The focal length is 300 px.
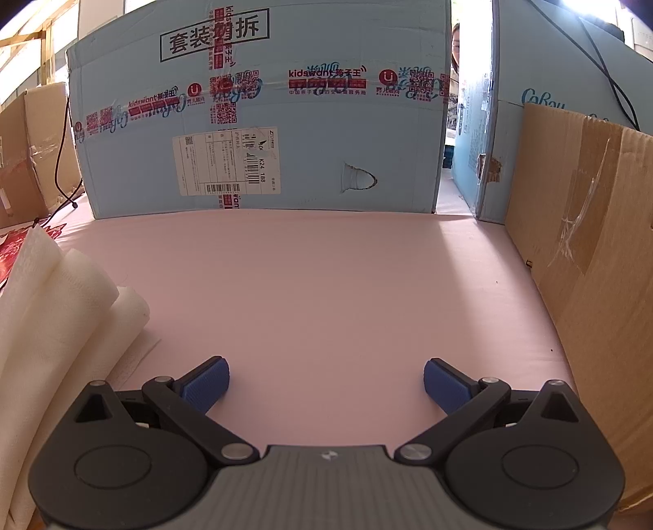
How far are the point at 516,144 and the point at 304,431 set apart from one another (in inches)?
12.54

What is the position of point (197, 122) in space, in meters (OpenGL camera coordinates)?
(-0.141, 0.182, -0.275)

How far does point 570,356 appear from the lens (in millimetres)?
141

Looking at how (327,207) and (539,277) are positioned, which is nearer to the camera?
(539,277)

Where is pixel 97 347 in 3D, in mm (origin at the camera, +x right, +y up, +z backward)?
(-126, -32, -130)

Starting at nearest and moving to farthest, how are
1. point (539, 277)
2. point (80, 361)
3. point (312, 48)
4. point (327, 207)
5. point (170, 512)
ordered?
1. point (170, 512)
2. point (80, 361)
3. point (539, 277)
4. point (312, 48)
5. point (327, 207)

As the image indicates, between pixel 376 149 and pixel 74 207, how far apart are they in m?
0.550

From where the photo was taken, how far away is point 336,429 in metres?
0.129

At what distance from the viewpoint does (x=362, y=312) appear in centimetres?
19.3

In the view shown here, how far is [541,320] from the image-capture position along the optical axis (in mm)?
179

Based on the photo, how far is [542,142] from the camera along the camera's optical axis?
0.618 feet

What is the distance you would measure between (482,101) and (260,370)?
33.8 centimetres

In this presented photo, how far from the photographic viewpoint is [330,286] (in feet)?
0.705

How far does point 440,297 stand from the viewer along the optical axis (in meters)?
0.203

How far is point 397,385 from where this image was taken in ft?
0.485

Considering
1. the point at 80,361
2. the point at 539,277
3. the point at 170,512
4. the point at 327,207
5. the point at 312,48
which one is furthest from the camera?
the point at 327,207

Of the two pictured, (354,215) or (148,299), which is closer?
(148,299)

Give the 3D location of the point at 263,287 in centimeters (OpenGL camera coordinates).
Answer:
(-4.6, 0.1, -21.5)

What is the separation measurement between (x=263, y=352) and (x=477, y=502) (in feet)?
0.470

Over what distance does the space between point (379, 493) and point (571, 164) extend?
22.2cm

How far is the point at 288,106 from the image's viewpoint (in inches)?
10.30

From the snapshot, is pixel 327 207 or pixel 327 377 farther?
pixel 327 207

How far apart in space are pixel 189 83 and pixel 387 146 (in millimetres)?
224
